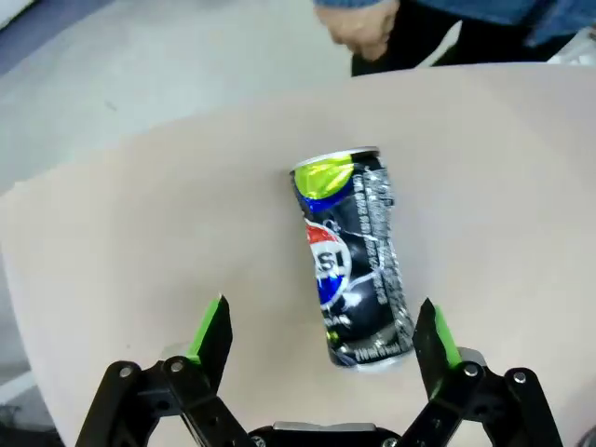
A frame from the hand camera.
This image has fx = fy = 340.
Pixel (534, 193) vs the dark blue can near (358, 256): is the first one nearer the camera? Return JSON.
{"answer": false}
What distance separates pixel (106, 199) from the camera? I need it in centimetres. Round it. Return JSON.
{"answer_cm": 20}
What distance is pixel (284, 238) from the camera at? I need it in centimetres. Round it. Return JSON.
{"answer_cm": 21}
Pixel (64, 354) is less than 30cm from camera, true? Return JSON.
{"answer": true}
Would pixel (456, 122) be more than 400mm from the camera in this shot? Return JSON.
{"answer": false}
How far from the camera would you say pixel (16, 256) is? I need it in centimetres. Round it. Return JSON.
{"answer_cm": 20}
